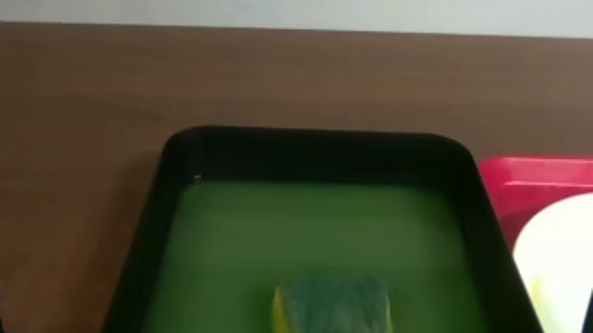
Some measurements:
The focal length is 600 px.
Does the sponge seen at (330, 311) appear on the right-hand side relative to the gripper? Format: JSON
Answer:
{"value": true}
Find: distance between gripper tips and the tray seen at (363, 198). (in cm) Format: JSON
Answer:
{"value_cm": 29}
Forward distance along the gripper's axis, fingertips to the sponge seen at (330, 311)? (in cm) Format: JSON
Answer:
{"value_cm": 13}
